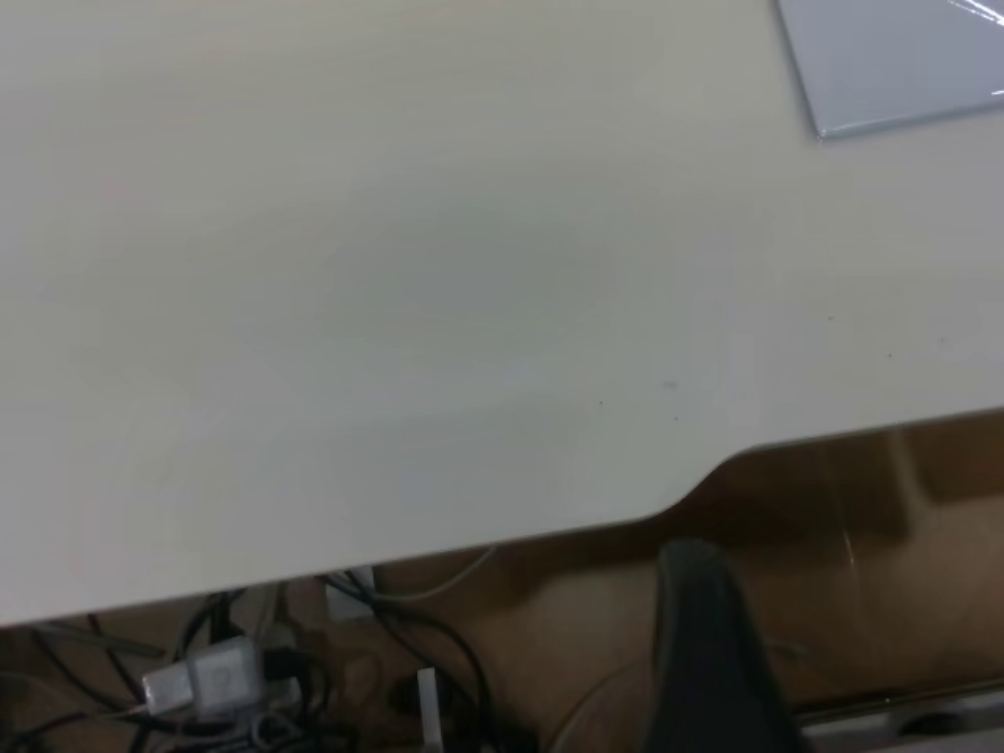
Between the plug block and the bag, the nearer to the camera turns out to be the bag.
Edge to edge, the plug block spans 7.6cm.
